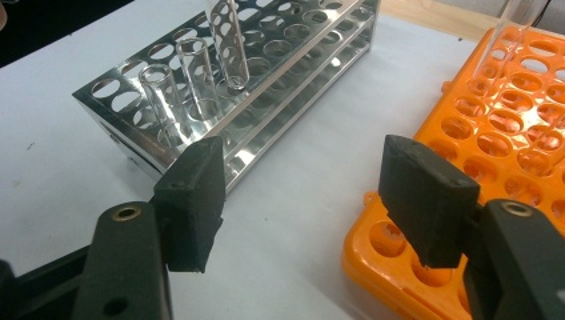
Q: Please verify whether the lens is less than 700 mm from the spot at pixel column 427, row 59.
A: Yes
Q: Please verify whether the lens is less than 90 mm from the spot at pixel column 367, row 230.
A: No
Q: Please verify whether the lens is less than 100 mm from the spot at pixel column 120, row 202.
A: No
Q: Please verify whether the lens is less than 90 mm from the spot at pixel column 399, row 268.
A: No
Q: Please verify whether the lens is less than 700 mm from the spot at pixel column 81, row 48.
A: Yes
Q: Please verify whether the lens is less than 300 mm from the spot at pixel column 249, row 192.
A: Yes
